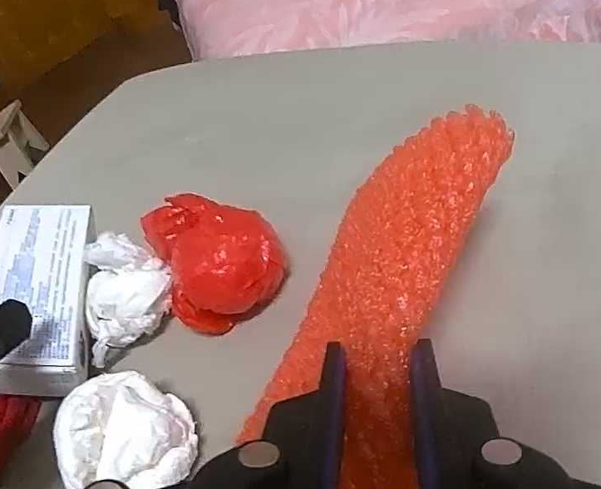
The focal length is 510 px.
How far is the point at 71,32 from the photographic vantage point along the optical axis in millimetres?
3178

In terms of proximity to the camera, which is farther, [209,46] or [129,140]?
[209,46]

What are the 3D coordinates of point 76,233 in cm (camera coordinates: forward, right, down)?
(25.4, -12.0, -0.5)

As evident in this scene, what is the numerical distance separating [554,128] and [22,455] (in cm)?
32.9

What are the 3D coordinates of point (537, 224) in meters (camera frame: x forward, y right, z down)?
(0.201, 0.101, -0.008)

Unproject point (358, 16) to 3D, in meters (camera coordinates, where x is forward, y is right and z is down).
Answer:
(0.551, 0.062, -0.265)

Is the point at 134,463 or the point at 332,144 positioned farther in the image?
the point at 332,144

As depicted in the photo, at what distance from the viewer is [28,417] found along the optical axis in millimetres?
233

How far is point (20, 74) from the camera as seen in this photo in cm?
323.6

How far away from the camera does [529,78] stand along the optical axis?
273 mm

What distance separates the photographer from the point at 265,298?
0.765 ft

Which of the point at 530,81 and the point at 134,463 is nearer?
the point at 134,463

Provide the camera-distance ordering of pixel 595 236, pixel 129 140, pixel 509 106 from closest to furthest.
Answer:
1. pixel 595 236
2. pixel 509 106
3. pixel 129 140

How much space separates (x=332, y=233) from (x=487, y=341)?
0.317ft

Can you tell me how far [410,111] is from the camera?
292mm

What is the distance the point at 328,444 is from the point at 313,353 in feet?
0.181

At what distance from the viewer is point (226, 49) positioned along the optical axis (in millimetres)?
615

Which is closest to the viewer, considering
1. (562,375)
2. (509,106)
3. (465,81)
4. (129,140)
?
(562,375)

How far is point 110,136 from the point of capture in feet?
1.466

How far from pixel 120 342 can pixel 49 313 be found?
3.7 centimetres

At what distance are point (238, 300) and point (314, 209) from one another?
0.074 metres

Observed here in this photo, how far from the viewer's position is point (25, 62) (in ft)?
10.488

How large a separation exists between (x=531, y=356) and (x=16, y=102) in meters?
2.302
